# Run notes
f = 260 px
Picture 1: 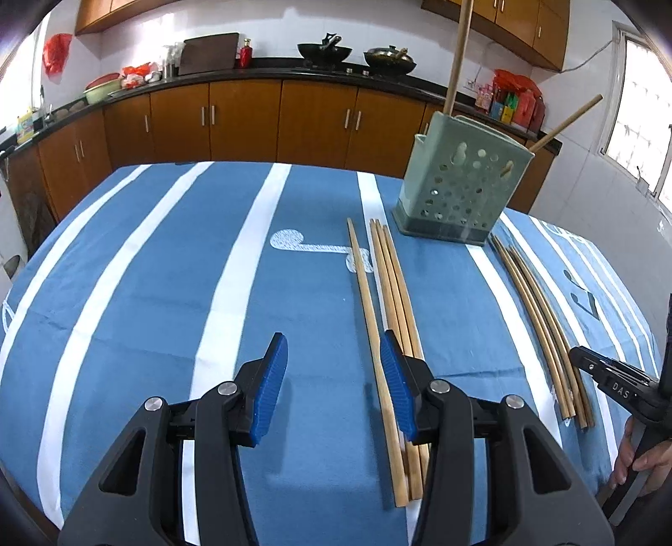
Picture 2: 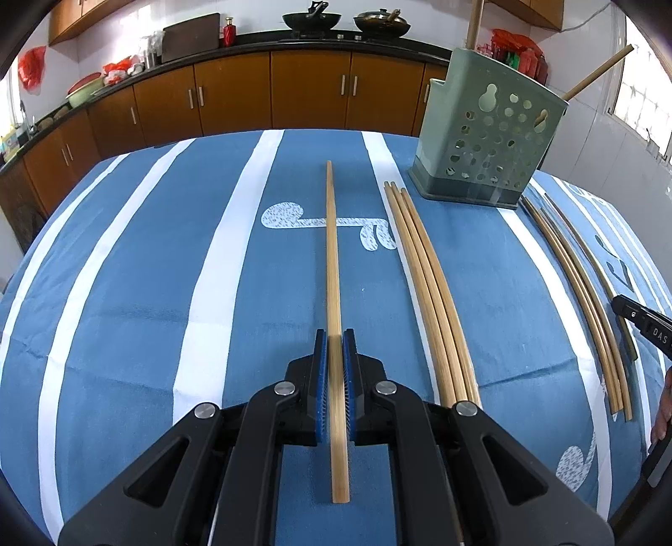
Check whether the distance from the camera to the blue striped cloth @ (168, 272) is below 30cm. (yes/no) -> yes
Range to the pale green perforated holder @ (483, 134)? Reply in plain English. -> That's 17.2cm.
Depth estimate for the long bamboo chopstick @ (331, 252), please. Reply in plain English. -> Approximately 16.4cm.
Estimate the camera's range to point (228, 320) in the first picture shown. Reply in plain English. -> About 17.7cm from the camera.
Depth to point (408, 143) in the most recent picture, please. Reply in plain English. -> Roughly 31.3cm.
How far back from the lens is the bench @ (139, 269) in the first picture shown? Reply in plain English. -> About 19.3cm.
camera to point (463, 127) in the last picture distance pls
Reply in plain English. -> Roughly 16.9cm from the viewpoint.
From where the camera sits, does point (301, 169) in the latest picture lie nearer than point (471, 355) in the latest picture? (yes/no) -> no
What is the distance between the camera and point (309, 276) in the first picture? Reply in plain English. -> About 22.1cm from the camera.
